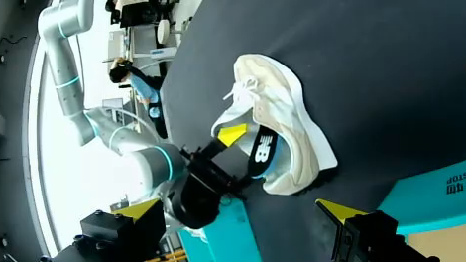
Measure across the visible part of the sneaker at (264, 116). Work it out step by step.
Real size ≈ 19.7 cm
Edges: (234, 85), (317, 171)
Size in pixels = √((317 − 234)² + (171 − 85)²) = 120 px
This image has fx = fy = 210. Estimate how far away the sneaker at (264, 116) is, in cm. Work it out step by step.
Depth = focal length × real size ÷ size in pixels = 210 × 19.7 ÷ 120 = 34.5 cm
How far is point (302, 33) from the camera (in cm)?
33.7
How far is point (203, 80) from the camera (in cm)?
68.6
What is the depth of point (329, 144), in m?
0.326
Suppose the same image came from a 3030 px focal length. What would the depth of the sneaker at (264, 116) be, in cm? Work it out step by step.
Depth = focal length × real size ÷ size in pixels = 3030 × 19.7 ÷ 120 = 497.4 cm
